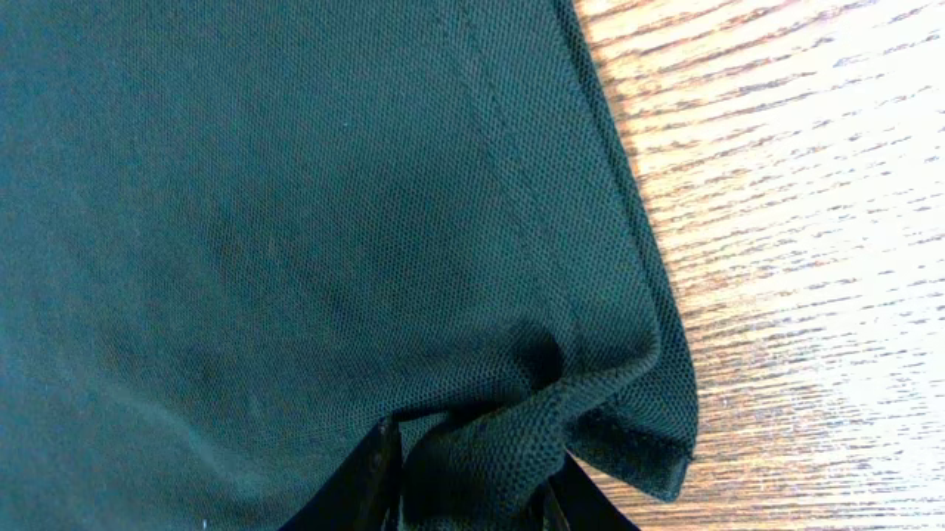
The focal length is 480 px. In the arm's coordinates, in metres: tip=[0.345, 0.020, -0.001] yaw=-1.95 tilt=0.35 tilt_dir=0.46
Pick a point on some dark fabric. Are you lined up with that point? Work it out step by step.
Dark fabric: pixel (327, 238)
Going straight down, the gripper lands at: (474, 426)
Offset right in the image ≈ -0.036 m
Offset up in the image ≈ 0.037 m
Image right, in the arm's axes = (cos(yaw), sin(yaw)) = (cos(-1.95), sin(-1.95)) = (-0.370, -0.929)
Image up, in the arm's axes = (-sin(yaw), cos(yaw)) = (0.929, -0.370)
Move = offset right × image right + offset up × image up = -0.036 × (-0.370, -0.929) + 0.037 × (0.929, -0.370) = (0.048, 0.020) m
Target = tip + move = (0.345, 0.020) + (0.048, 0.020) = (0.393, 0.040) m
Distance to move = √(0.048² + 0.020²) = 0.052 m
Lined up (within 0.02 m)? 0.052 ≥ 0.02, so no
